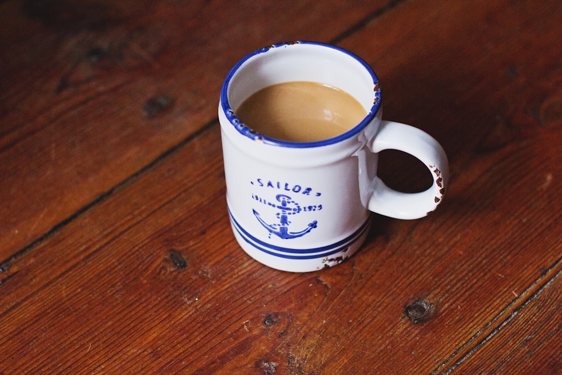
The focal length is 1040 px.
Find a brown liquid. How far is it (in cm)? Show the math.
Position in the image: (301, 112)
Edges: (236, 111), (365, 112)
Apparent span = √((365 - 236)² + (112 - 111)²) = 129 px
Actual span ≈ 7.4 cm
Distance = focal length × actual span / apparent span = 1040 × 7.4 / 129 = 59.7 cm
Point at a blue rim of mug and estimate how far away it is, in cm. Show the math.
Position in the image: (298, 144)
Edges: (221, 104), (380, 100)
Apparent span = √((380 - 221)² + (104 - 100)²) = 159 px
Actual span ≈ 8.2 cm
Distance = focal length × actual span / apparent span = 1040 × 8.2 / 159 = 53.6 cm
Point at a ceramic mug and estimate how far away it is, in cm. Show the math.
Position in the image: (315, 174)
Edges: (284, 43), (340, 262)
Apparent span = √((340 - 284)² + (262 - 43)²) = 226 px
Actual span ≈ 12.4 cm
Distance = focal length × actual span / apparent span = 1040 × 12.4 / 226 = 57.1 cm
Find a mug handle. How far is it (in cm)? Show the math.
Position in the image: (418, 151)
Edges: (408, 218), (409, 126)
Apparent span = √((409 - 408)² + (218 - 126)²) = 92 px
Actual span ≈ 4.9 cm
Distance = focal length × actual span / apparent span = 1040 × 4.9 / 92 = 55.4 cm
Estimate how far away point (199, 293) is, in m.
0.605
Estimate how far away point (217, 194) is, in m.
0.650
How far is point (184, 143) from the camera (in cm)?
67.3
